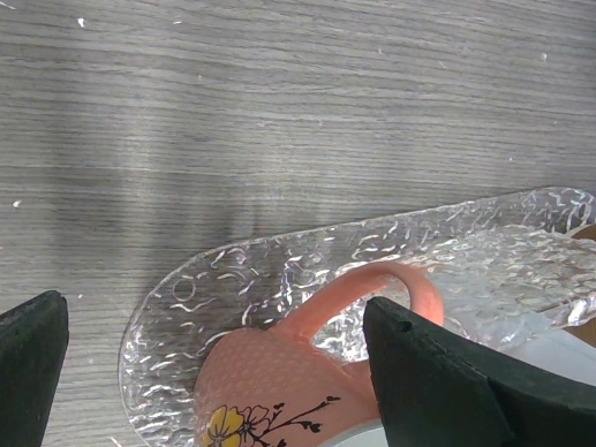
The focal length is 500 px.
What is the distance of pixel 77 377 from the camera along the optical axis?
0.20 meters

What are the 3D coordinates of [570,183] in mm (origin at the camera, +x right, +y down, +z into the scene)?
(148, -21, 301)

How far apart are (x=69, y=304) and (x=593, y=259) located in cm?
21.3

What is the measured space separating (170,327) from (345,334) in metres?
0.09

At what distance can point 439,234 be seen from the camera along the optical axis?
0.27m

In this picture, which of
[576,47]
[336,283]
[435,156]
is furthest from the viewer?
[576,47]

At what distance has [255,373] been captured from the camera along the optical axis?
0.17 m

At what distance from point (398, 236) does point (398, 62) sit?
82 mm

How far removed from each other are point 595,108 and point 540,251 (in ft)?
0.37

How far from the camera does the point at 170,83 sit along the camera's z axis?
0.20 m

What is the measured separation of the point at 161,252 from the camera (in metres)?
0.21

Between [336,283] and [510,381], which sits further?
[336,283]

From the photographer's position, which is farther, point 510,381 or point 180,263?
point 180,263

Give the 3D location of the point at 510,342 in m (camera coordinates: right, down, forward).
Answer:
(0.071, 0.041, 0.180)

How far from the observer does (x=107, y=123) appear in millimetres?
189

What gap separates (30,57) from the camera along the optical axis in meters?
0.17

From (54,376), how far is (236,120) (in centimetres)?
12.7

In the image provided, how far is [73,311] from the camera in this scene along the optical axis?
0.20 metres

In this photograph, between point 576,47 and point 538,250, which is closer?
point 538,250

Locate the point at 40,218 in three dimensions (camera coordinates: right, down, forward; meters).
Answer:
(-0.102, -0.002, 0.184)

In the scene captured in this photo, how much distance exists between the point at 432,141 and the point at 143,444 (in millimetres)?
201

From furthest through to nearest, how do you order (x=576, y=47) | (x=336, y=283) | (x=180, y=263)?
(x=576, y=47), (x=180, y=263), (x=336, y=283)

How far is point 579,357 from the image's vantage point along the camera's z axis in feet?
0.58
